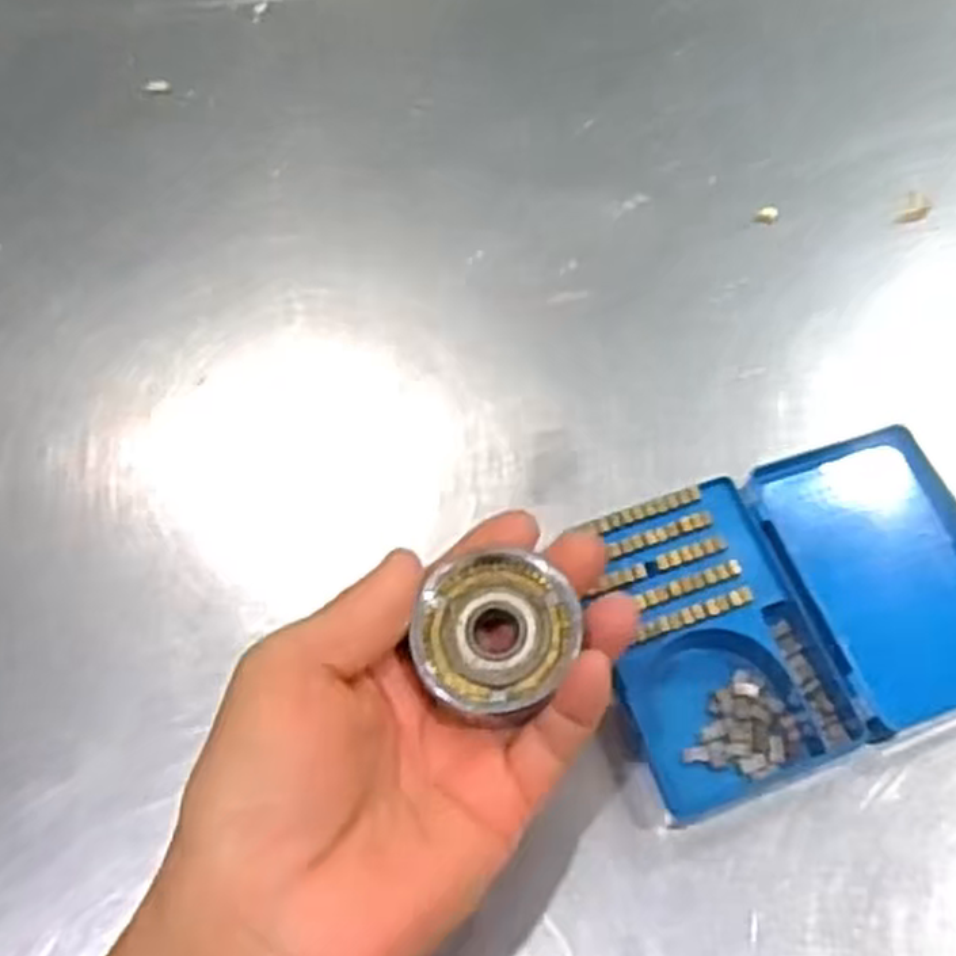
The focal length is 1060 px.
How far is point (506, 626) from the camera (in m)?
0.30
